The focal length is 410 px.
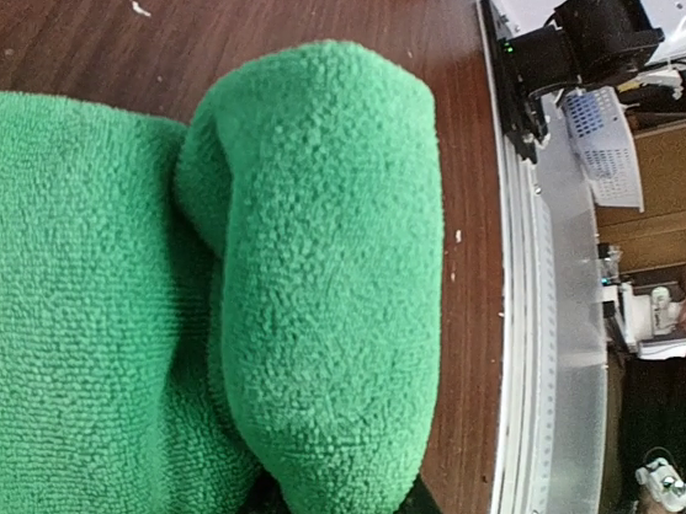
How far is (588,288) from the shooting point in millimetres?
519

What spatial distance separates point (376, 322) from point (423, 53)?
0.217 metres

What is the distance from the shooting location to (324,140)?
2.27 inches

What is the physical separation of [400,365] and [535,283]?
0.283 metres

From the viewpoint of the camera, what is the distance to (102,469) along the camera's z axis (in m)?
0.056

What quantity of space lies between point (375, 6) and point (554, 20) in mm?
241

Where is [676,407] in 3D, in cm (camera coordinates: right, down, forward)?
(79.3, 35.3, 71.9)

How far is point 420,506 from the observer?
0.067 metres

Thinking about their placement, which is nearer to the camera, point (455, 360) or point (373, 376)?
point (373, 376)

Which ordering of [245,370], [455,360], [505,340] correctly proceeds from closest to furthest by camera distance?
[245,370] → [455,360] → [505,340]

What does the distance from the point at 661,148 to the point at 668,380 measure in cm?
214.4

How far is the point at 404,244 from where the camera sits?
64 millimetres

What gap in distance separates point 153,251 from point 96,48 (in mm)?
64

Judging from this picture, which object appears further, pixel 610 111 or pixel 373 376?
pixel 610 111

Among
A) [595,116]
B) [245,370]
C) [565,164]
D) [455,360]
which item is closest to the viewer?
[245,370]

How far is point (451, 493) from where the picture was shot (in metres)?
0.176

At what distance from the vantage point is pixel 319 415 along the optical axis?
6.0 centimetres

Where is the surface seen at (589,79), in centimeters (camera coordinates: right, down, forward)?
(22.1, -15.9, 30.4)

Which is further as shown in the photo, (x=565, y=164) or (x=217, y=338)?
(x=565, y=164)

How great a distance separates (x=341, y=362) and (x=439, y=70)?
0.764 feet

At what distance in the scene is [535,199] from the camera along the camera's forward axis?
34.9cm

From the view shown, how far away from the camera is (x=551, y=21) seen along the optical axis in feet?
1.055

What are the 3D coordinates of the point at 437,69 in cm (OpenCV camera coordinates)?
(6.0, -11.9, 24.0)
